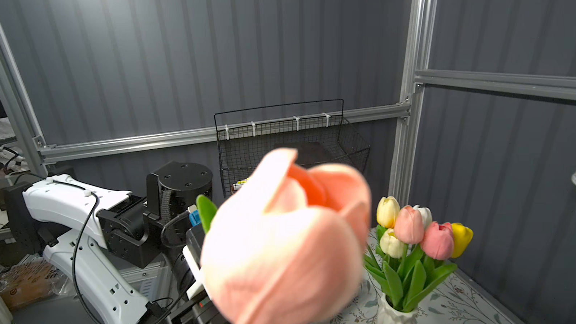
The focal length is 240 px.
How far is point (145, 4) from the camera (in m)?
0.543
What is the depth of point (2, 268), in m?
0.712
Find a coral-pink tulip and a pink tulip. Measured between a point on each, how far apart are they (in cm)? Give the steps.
Coral-pink tulip: at (408, 229), depth ≈ 31.2 cm
Pink tulip: at (437, 244), depth ≈ 30.6 cm
Offset across the image ≈ 3.7 cm
Depth offset = 31.2 − 30.6 = 0.6 cm
Distance = √(offset across the image² + depth offset²) = √(3.7² + 0.6²) = 3.7 cm
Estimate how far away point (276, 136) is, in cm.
69.2
